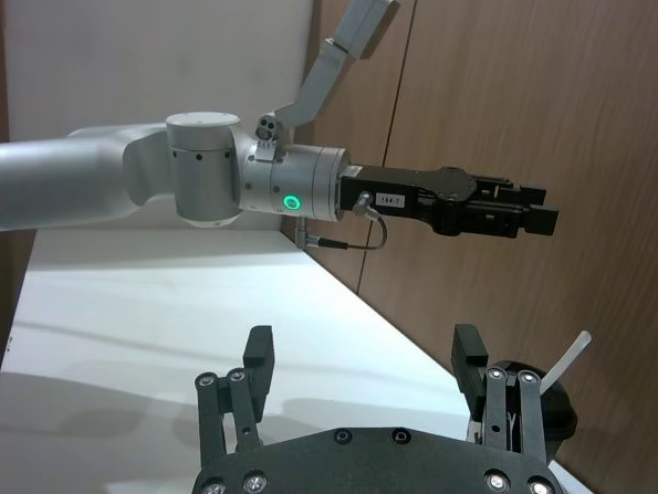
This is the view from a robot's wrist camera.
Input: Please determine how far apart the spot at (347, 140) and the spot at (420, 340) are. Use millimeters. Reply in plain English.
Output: The straight-line distance between the spot at (347, 140) and the spot at (420, 340) is 394 mm.
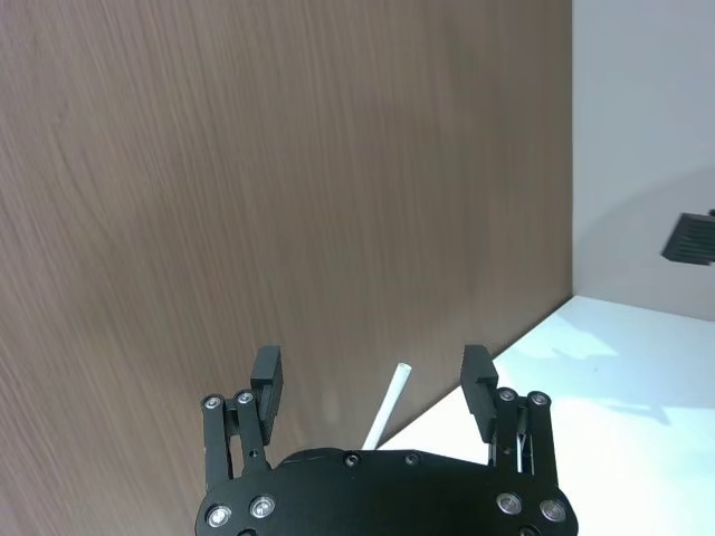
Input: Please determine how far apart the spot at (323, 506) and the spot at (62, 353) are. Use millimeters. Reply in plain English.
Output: The straight-line distance between the spot at (323, 506) and the spot at (62, 353) is 248 mm.
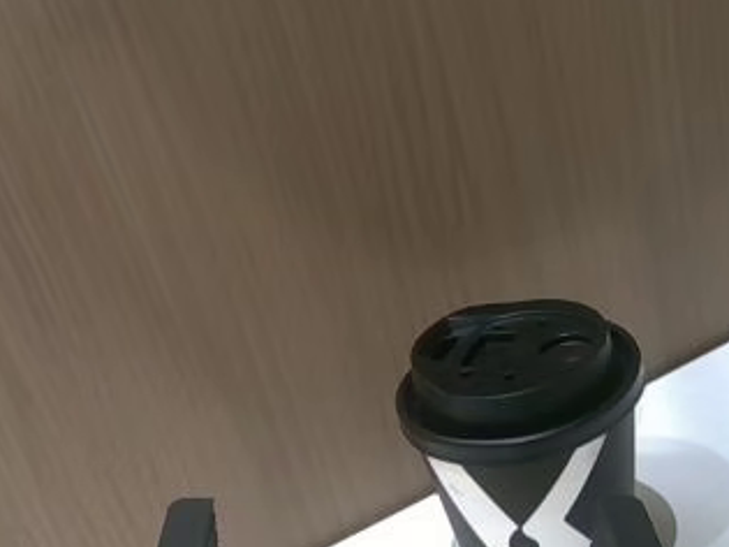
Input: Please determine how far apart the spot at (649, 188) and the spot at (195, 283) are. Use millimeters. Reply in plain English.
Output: The straight-line distance between the spot at (649, 188) and the spot at (195, 283) is 233 mm.
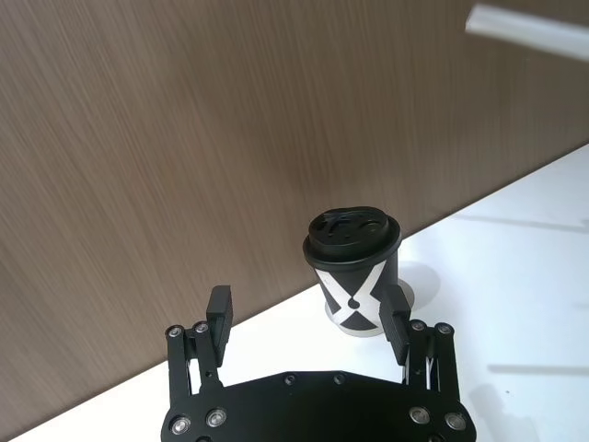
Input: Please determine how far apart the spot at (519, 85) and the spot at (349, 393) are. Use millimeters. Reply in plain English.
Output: The straight-line distance between the spot at (519, 85) and the spot at (349, 393) is 537 mm.
